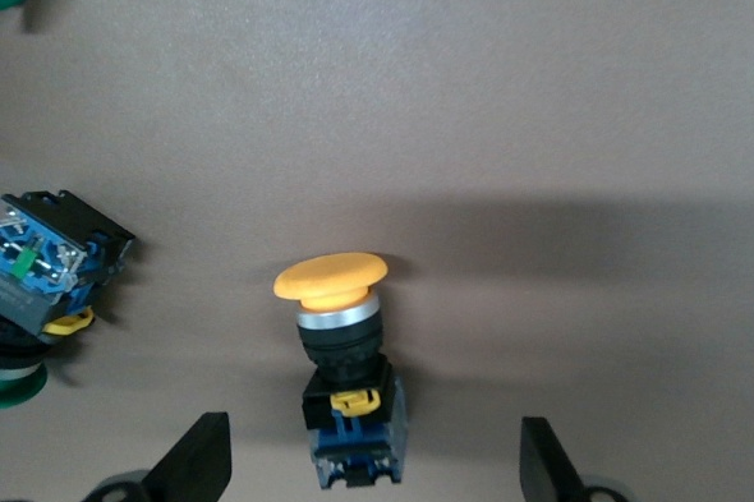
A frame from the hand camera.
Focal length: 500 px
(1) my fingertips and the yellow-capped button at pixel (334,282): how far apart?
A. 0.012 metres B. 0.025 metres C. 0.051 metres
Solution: C.
